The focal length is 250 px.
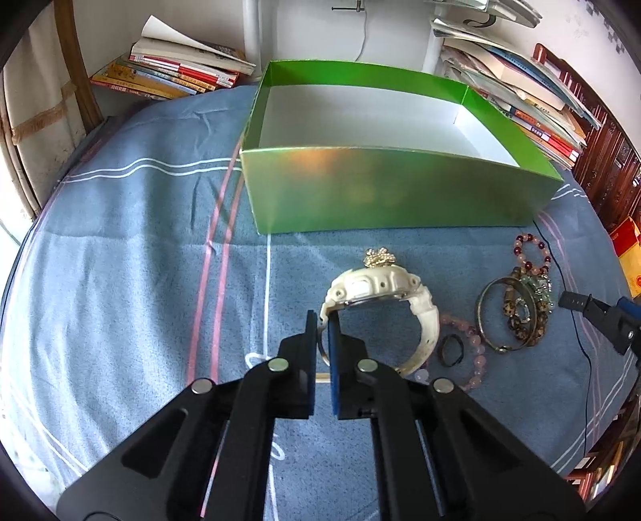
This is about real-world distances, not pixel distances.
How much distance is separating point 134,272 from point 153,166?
0.437 feet

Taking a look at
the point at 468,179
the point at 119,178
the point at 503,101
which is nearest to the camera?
the point at 468,179

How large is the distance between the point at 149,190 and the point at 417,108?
13.49 inches

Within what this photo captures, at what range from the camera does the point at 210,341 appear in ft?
0.44

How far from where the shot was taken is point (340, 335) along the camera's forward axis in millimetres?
100

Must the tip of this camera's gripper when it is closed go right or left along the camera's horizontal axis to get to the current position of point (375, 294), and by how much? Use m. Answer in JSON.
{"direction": "right", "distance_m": 0.025}

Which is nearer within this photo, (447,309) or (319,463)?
(319,463)

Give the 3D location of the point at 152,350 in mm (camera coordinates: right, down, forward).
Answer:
(-109, 62, 124)

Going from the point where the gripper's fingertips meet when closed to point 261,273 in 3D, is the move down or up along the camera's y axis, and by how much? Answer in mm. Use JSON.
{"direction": "up", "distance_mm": 22}

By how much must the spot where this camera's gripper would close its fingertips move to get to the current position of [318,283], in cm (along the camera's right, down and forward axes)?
(-0.1, -1.6, 2.8)

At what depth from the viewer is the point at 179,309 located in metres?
0.14

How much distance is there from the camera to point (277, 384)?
7.3 centimetres

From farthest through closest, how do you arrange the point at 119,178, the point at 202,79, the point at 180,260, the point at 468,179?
the point at 202,79
the point at 119,178
the point at 180,260
the point at 468,179

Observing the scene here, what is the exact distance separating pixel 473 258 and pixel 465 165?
3.25 inches

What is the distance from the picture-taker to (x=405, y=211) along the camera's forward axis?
0.544 ft

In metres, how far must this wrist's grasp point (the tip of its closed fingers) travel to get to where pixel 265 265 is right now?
0.06

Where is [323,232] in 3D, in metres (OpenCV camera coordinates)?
(0.003, -0.016, 0.180)

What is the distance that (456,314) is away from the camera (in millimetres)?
149

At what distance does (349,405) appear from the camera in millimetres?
67

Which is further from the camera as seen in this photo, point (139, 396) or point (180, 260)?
point (180, 260)

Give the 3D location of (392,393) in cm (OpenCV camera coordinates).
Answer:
(2.2, 4.2, 6.4)

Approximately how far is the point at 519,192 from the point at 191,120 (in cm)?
39.5

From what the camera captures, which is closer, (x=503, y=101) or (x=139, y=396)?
(x=139, y=396)

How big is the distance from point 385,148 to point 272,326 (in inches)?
4.73

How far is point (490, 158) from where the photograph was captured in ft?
0.80

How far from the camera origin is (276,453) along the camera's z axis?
100mm

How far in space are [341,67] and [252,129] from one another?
18.5 cm
